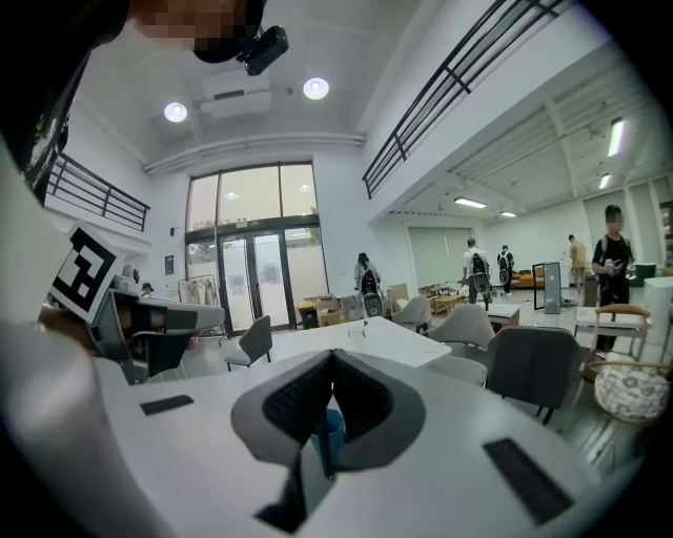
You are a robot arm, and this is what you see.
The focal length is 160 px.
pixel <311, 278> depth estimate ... 357 cm
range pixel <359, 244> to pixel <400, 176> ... 174 cm
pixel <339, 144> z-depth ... 360 cm
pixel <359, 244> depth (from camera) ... 364 cm
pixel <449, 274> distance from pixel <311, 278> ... 398 cm
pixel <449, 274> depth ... 416 cm
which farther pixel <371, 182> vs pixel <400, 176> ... pixel <371, 182>
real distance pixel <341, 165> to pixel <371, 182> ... 97 cm
